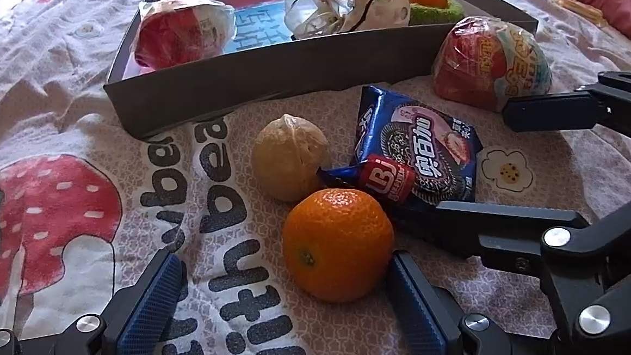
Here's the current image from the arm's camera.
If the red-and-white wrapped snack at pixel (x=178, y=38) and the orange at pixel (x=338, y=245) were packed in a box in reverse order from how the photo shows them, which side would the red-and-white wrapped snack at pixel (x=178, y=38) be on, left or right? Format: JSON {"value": "right"}
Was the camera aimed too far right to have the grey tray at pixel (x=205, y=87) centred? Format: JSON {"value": "yes"}
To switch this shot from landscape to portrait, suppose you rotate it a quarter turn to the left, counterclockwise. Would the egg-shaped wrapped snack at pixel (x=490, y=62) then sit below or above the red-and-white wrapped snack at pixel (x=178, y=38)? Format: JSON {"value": "above"}
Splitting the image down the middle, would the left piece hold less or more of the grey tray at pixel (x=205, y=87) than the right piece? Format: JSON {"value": "more"}
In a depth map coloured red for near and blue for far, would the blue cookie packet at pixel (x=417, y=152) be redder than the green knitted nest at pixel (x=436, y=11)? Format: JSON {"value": "yes"}
